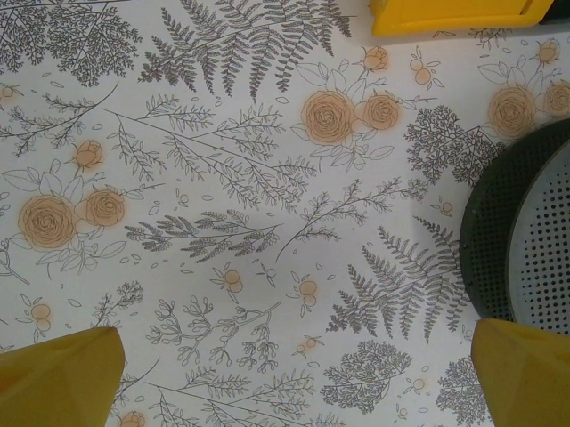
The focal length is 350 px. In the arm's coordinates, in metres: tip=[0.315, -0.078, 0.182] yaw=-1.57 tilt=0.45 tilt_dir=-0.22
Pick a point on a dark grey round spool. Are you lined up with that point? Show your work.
Dark grey round spool: at (500, 191)
Spot straight below the gripper: (269, 257)
Gap right in the image ≈ 0.172 m
Gap up in the image ≈ 0.047 m
Image right, in the arm's axes = (cos(yaw), sin(yaw)) = (cos(-1.57), sin(-1.57)) = (0.001, -1.000)
Image up, in the arm's axes = (-sin(yaw), cos(yaw)) = (1.000, 0.001)
Move = gap right × image right + gap up × image up = 0.172 × (0.001, -1.000) + 0.047 × (1.000, 0.001) = (0.047, -0.172) m
New position = tip + move = (0.315, -0.078) + (0.047, -0.172) = (0.362, -0.250) m
Distance to move = √(0.047² + (-0.172)²) = 0.178 m
Lined up (within 0.02 m)? 0.178 ≥ 0.02, so no
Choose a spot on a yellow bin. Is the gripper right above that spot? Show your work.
Yellow bin: at (396, 17)
Spot straight below the gripper: (269, 257)
Gap right in the image ≈ 0.083 m
Gap up in the image ≈ 0.160 m
Image right, in the arm's axes = (cos(yaw), sin(yaw)) = (cos(-1.57), sin(-1.57)) = (0.001, -1.000)
Image up, in the arm's axes = (-sin(yaw), cos(yaw)) = (1.000, 0.001)
Move = gap right × image right + gap up × image up = 0.083 × (0.001, -1.000) + 0.160 × (1.000, 0.001) = (0.160, -0.083) m
New position = tip + move = (0.315, -0.078) + (0.160, -0.083) = (0.475, -0.161) m
Distance to move = √(0.160² + (-0.083)²) = 0.180 m
Lined up (within 0.02 m)? 0.180 ≥ 0.02, so no
